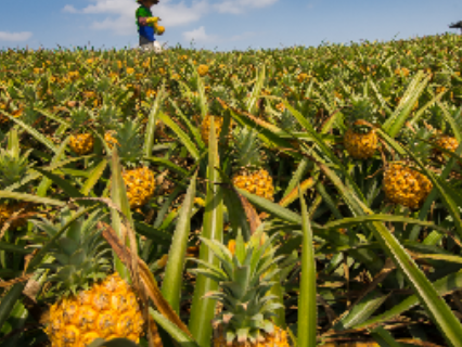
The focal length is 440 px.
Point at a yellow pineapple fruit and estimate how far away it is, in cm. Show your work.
Pixel: (135, 164)
Endpoints: (126, 121), (142, 205)
Size in the image = sqrt((142 - 126)^2 + (205 - 121)^2) = 86 px
Real size: about 25.2 cm
Depth = focal length * real size / size in the image = 440 * 25.2 / 86 = 128.9 cm
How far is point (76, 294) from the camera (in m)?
0.777
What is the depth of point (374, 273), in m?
1.118
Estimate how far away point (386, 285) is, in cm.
110.9
